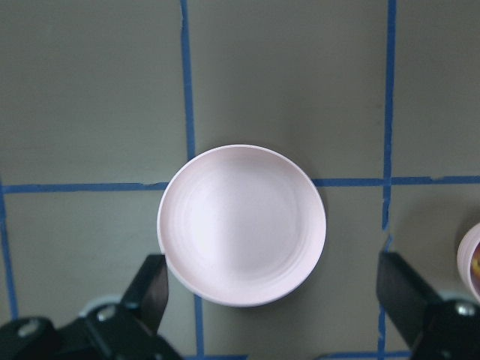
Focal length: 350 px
Measured sideways from the fingers, the position of the pale-pink plate at (242, 223) is 2.2 cm left.
Counting only the direction the gripper points, the pale-pink plate at (242, 223) is ahead of the jaw tips by 26.6 cm.
